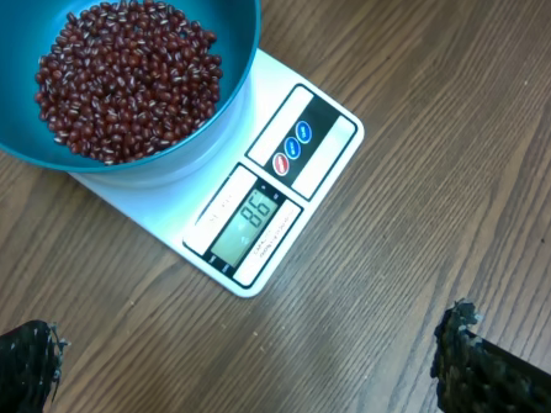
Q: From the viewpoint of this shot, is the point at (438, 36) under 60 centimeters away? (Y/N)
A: Y
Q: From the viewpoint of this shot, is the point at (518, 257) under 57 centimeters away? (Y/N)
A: Y
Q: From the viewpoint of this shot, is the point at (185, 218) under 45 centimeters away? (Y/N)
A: Y
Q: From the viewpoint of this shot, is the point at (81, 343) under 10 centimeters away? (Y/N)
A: N
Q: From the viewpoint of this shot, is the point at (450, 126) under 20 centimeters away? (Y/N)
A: N
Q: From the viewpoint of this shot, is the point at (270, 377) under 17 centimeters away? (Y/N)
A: N
